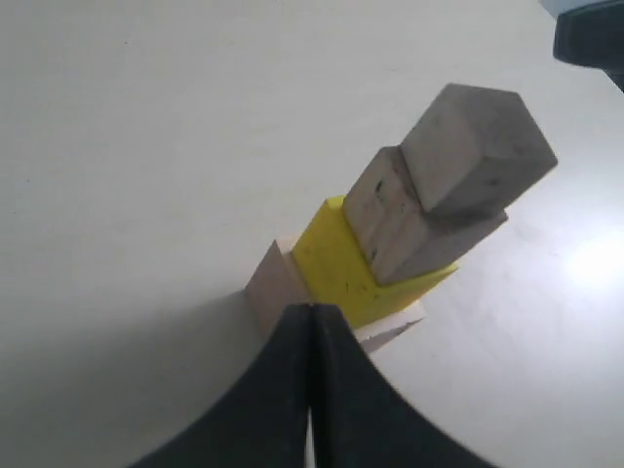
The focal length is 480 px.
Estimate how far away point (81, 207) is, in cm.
35.3
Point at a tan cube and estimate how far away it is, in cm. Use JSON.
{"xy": [475, 150], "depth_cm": 18.1}
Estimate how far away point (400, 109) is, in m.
0.559
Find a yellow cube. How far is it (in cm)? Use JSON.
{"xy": [330, 260], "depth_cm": 26.6}
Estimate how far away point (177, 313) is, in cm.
33.6
